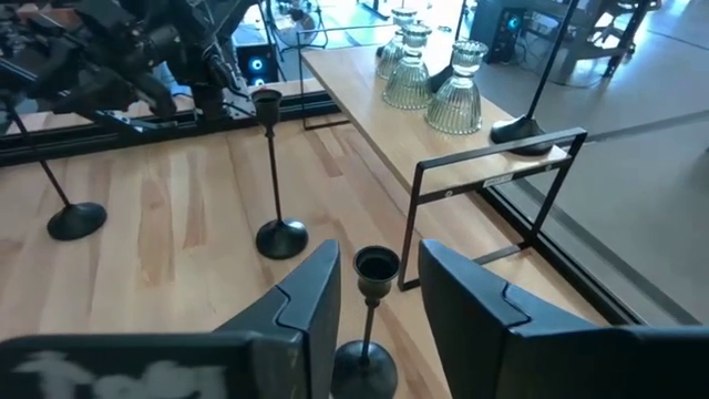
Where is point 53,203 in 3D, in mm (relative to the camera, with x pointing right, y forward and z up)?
(-435, 519, -9)

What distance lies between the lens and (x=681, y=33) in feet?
12.469

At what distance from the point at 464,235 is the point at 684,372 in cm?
48.2

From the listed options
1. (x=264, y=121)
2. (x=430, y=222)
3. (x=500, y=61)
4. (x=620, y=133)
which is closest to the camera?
(x=264, y=121)

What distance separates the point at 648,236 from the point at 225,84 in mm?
2016

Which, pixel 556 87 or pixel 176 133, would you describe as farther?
pixel 556 87

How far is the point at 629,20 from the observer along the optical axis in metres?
3.065

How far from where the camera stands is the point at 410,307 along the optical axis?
1.351ft

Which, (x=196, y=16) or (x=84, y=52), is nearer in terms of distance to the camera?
(x=84, y=52)

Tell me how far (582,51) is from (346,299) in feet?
11.546

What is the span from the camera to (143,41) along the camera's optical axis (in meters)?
0.445

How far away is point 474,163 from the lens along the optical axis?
1.242ft

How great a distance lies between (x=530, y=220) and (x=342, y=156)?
314 millimetres

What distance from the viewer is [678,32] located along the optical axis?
382.5 cm

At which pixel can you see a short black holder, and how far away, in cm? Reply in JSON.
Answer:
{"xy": [376, 266], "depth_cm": 25.6}

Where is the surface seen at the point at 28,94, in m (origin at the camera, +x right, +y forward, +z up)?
(-0.370, 0.407, 0.117)

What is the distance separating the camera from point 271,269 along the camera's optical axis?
44.5cm

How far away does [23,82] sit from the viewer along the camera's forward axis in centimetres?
40.0
